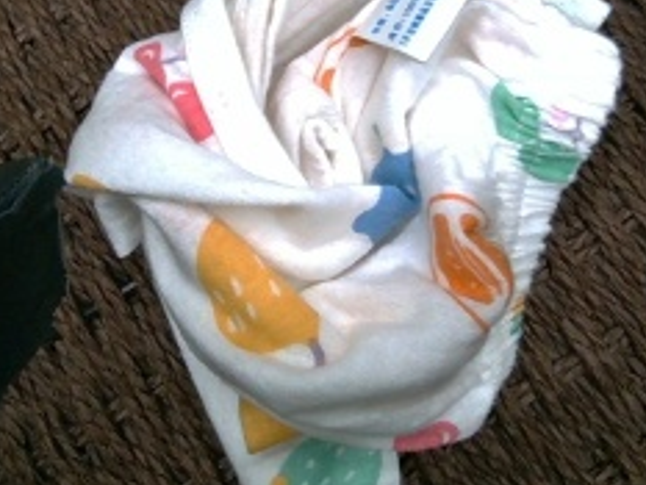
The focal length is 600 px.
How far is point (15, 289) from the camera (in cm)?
7.7
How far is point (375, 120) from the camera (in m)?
0.12
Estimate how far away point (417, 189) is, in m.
0.12
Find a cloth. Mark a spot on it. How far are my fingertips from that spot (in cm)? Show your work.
Where the fingertips would meet: pixel (367, 177), depth ≈ 11.2 cm
Cloth: pixel (331, 173), depth ≈ 12.7 cm
Forward = object depth − fingertip depth = 12.7 − 11.2 = 1.5 cm
Right of the fingertips ≈ -0.6 cm
Down from the fingertips ≈ -0.1 cm
Straight-line distance = √(forward² + right² + down²) = √(1.5² + (-0.6)² + (-0.1)²) = 1.6 cm
